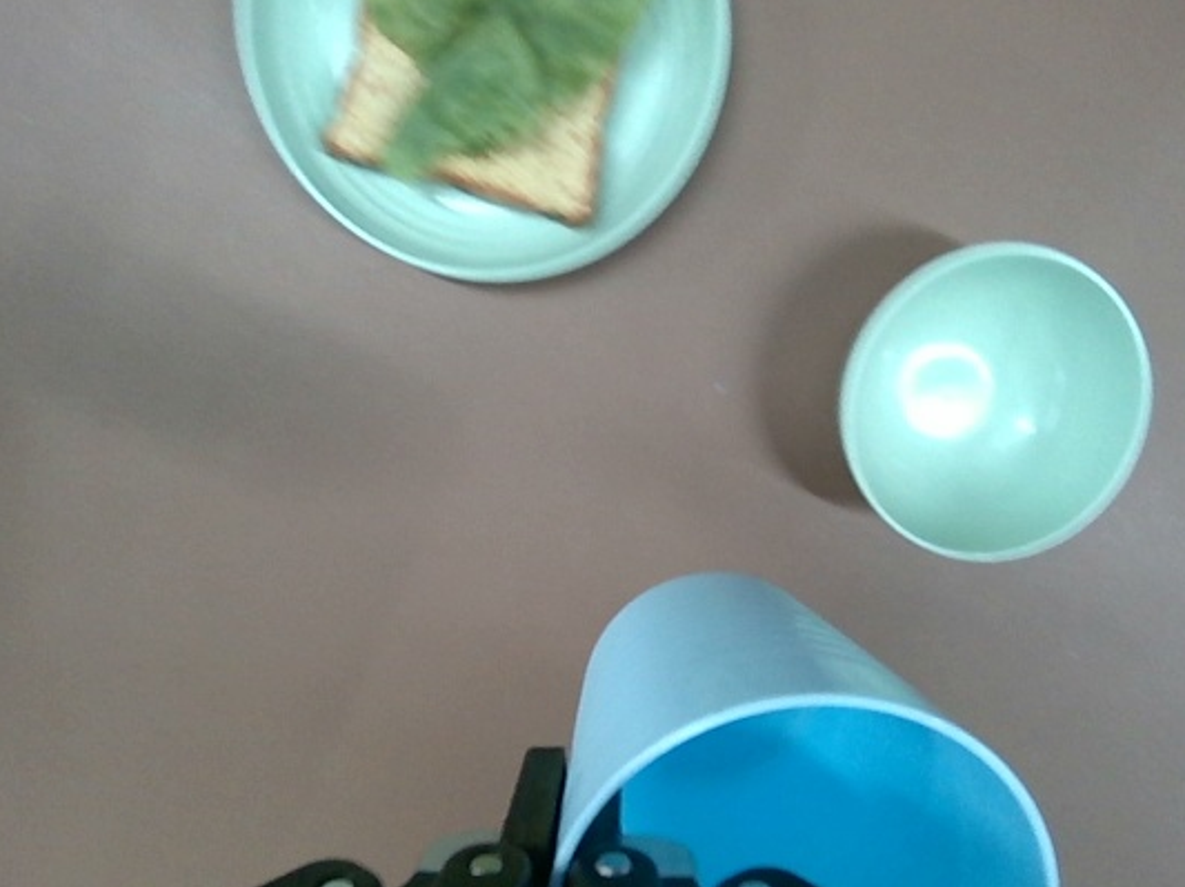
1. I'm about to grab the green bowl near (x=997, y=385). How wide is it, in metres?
0.133 m.
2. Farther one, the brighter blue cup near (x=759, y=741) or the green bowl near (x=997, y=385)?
The green bowl.
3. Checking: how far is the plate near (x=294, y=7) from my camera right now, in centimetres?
35.4 cm.
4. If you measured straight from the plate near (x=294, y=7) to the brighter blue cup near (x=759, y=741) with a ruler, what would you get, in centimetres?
34.5 cm.
